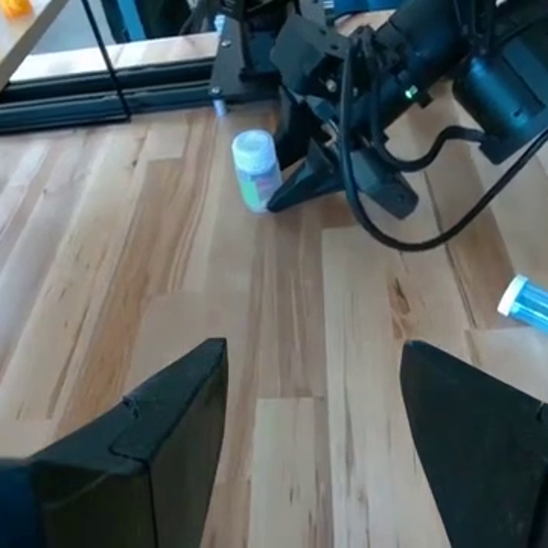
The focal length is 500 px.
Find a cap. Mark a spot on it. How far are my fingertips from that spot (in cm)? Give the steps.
Where the fingertips would meet: at (324, 364), depth ≈ 11.0 cm
Cap: at (253, 145), depth ≈ 36.5 cm
Forward = object depth − fingertip depth = 36.5 − 11.0 = 25.5 cm
Right of the fingertips ≈ -2.9 cm
Down from the fingertips ≈ -11.7 cm
Straight-line distance = √(forward² + right² + down²) = √(25.5² + (-2.9)² + (-11.7)²) = 28.2 cm
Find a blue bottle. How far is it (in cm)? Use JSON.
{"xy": [541, 309], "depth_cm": 29.4}
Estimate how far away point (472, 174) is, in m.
0.40
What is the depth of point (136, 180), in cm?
45.9
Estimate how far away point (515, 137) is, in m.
0.29
